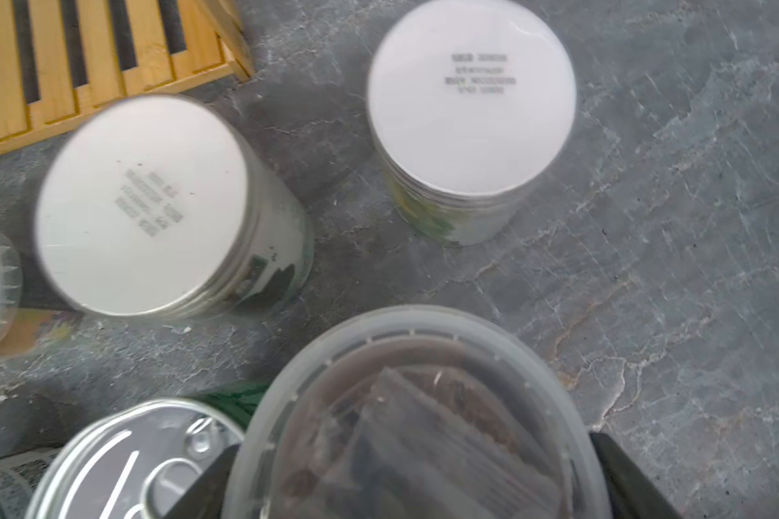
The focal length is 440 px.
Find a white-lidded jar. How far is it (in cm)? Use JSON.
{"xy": [470, 79], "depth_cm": 18.1}
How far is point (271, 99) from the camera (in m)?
0.292
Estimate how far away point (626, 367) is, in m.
0.248
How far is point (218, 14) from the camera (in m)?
0.253
